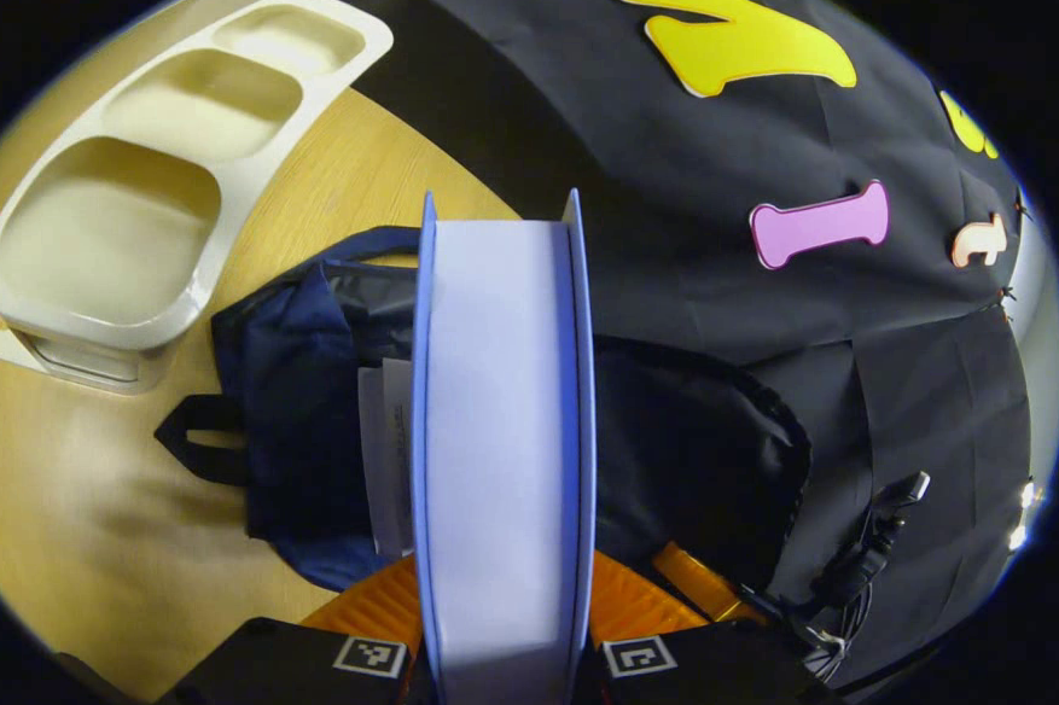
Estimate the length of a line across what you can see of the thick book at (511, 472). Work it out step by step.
Real size ≈ 4.4 cm
Edges: (412, 472), (594, 472)
Size in pixels = 594 − 412 = 182 px
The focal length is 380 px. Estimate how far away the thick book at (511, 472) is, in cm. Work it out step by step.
Depth = focal length × real size ÷ size in pixels = 380 × 4.4 ÷ 182 = 9.2 cm
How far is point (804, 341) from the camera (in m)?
0.669
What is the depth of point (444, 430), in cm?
9.2
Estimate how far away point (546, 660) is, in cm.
8.1
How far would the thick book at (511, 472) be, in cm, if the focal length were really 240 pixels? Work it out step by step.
Depth = focal length × real size ÷ size in pixels = 240 × 4.4 ÷ 182 = 5.8 cm
